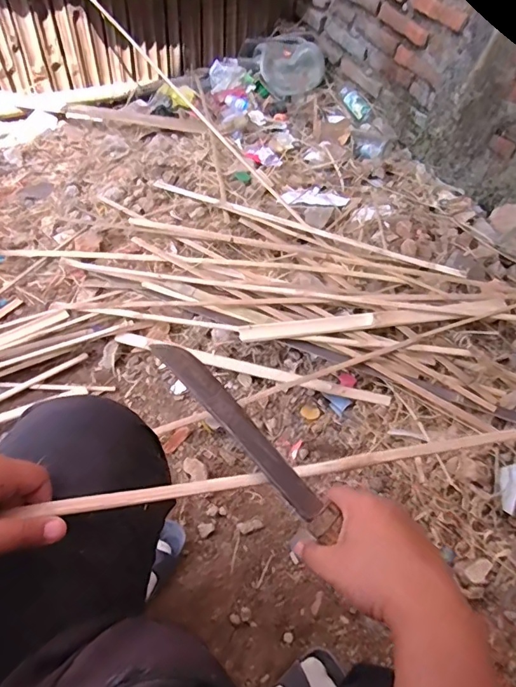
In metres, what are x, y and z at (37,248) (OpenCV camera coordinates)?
(-0.534, -0.230, 1.141)

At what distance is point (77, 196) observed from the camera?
1239mm

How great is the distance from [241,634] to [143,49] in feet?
5.279

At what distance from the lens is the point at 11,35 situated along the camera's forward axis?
127.3 cm

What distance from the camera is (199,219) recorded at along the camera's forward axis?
1.194 meters

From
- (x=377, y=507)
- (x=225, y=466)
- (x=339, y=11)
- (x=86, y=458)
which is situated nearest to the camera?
(x=377, y=507)

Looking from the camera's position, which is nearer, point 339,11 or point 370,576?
point 370,576

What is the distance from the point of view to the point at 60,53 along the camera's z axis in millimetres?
1365

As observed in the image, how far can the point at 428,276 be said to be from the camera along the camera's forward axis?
1.098 meters

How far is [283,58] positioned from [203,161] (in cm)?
55.0

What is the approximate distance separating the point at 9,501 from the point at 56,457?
5.4 cm

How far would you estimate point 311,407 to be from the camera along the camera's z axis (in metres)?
0.942

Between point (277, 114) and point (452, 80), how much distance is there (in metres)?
0.525

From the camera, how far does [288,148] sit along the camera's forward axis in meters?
1.406

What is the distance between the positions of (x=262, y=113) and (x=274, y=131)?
128mm

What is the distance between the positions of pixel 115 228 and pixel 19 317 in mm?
320

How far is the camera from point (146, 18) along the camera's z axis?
143.0 cm

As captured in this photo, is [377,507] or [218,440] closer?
[377,507]

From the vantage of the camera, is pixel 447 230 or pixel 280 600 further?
pixel 447 230

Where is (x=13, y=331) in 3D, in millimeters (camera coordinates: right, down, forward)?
(-495, -25, 954)

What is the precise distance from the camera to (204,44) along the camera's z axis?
1568 mm

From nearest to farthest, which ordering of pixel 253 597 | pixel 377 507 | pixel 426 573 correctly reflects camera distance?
pixel 426 573
pixel 377 507
pixel 253 597

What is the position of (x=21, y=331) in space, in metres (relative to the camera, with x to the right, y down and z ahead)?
(-0.477, -0.024, 0.952)
